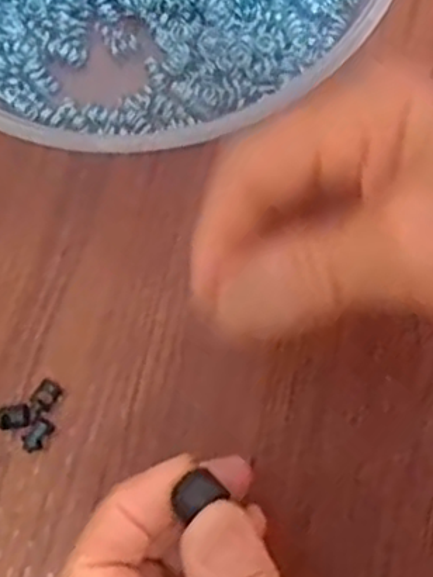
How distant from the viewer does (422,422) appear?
11.67 inches

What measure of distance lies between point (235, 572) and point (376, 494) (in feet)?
0.309

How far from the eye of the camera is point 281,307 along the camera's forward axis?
0.211 m

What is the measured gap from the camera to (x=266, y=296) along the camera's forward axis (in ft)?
0.696

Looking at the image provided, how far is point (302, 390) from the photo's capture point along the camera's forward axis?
0.991ft

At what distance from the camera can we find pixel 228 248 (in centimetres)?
21.5

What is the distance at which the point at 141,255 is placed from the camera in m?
0.321

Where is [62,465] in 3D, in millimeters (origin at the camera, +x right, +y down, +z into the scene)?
(-57, 66, 310)

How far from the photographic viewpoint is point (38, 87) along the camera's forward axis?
33.5cm

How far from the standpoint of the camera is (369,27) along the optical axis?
290mm

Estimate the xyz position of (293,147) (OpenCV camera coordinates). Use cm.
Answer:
(2.0, -3.7, 20.5)

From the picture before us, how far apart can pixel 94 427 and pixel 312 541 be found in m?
0.092

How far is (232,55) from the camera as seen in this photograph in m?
0.322

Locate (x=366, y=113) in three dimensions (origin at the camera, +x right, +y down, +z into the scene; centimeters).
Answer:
(3.8, -4.4, 19.6)

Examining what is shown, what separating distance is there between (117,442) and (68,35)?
6.70 inches
